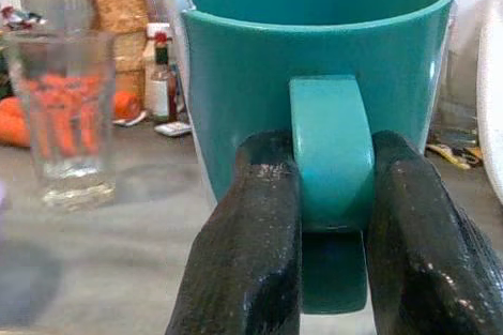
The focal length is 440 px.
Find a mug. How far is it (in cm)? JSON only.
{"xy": [319, 49], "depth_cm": 8.9}
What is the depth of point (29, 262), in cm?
30.0
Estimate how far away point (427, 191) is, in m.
0.071
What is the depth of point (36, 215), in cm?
36.0
